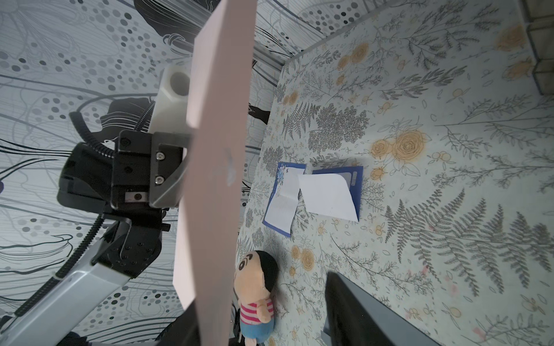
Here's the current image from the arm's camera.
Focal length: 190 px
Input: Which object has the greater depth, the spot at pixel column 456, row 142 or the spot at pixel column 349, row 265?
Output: the spot at pixel column 349, row 265
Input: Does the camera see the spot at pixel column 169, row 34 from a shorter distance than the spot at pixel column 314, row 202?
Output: no
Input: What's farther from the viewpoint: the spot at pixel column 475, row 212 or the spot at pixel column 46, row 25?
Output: the spot at pixel column 46, row 25
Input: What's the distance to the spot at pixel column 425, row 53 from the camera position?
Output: 11.1 in
